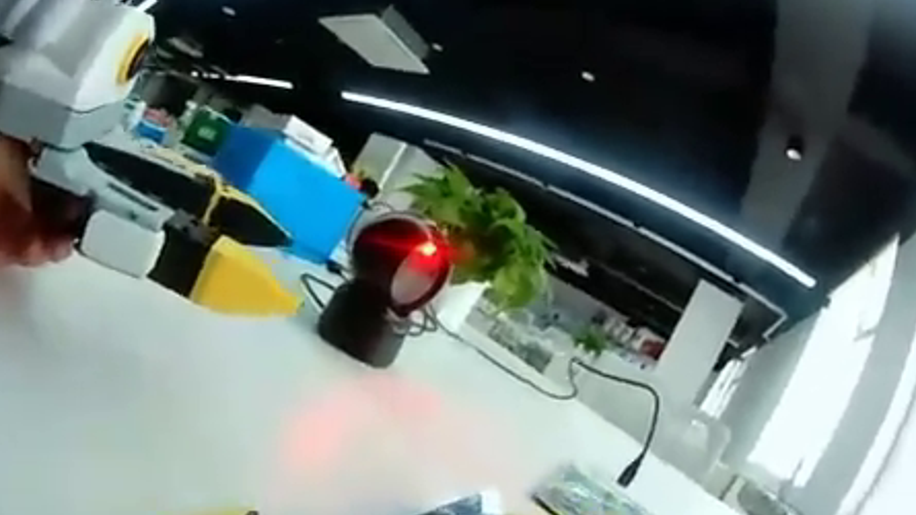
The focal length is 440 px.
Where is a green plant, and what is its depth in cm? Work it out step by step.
Position in the image: (501, 254)
Opposite edges: (433, 176), (532, 297)
Apparent span = √((532 − 433)² + (297 − 176)²) = 156 px
Actual span ≈ 32.7 cm
Depth = focal length × actual span ÷ apparent span = 440 × 32.7 ÷ 156 = 92.2 cm
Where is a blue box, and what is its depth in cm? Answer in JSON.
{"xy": [258, 161], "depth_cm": 58.8}
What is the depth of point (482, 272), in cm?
85.2
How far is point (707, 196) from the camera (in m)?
3.05
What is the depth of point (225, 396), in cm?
21.0
